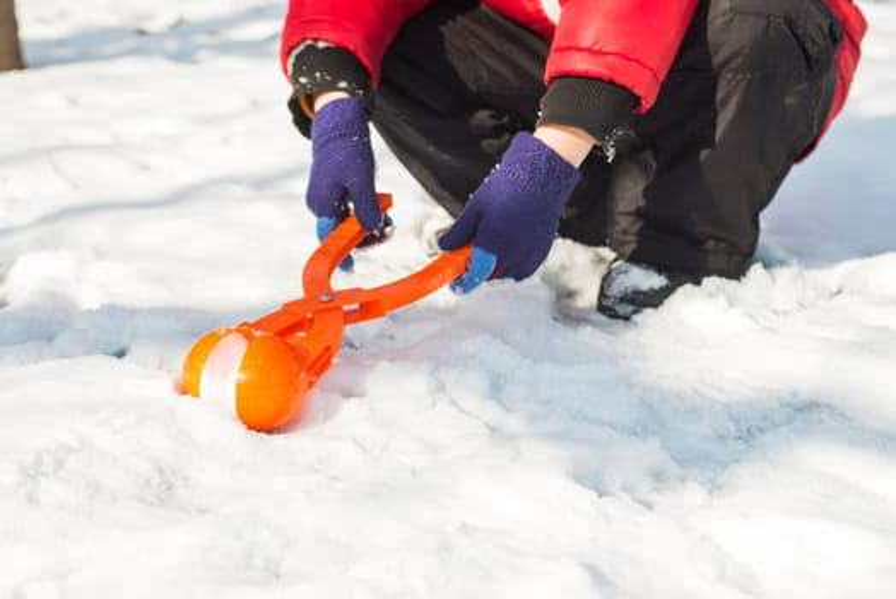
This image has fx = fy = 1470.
How far from the orange plastic scoop at (301,334) is the purple glove at (513,213)?
=> 0.21 m
The orange plastic scoop and the black boot: which of them is farther from the lens?
=> the black boot
Can you estimate how wide the purple glove at (513,213) actually is?
=> 0.08 m
Give me the depth of the purple glove at (513,213).
=> 1.27 m
